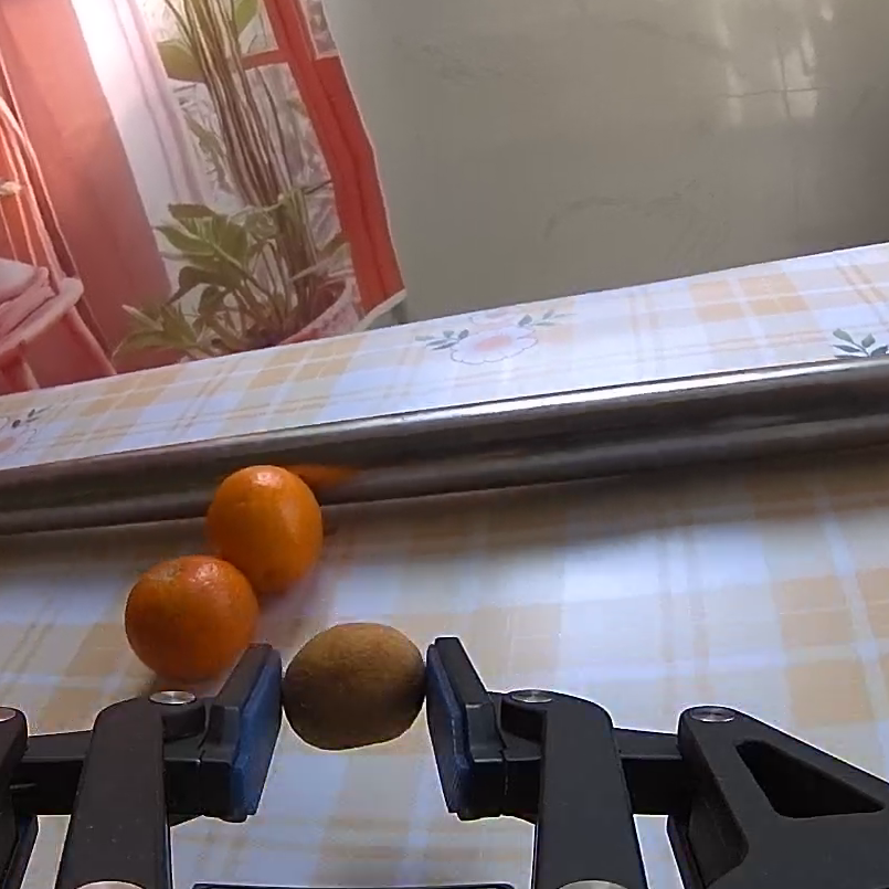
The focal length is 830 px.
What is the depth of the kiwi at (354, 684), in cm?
13.9
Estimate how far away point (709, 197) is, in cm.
119.1
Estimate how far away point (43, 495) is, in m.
0.312
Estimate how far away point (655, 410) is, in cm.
23.2
